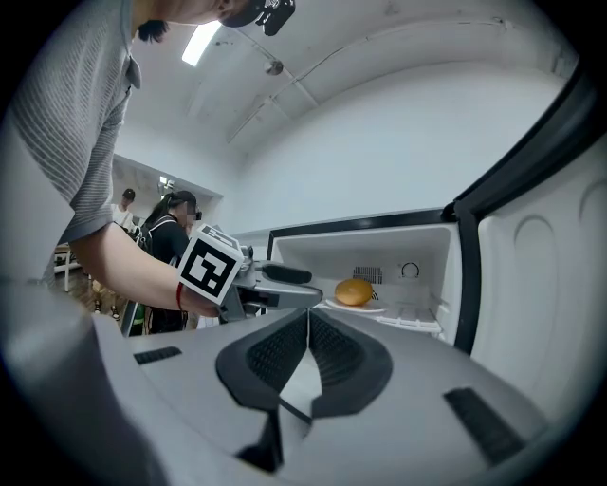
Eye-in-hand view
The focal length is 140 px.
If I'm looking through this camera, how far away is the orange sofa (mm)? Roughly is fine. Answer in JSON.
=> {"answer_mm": null}
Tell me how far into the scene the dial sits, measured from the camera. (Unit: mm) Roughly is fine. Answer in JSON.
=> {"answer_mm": 332}
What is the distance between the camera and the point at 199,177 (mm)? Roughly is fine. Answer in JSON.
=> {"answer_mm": 1990}
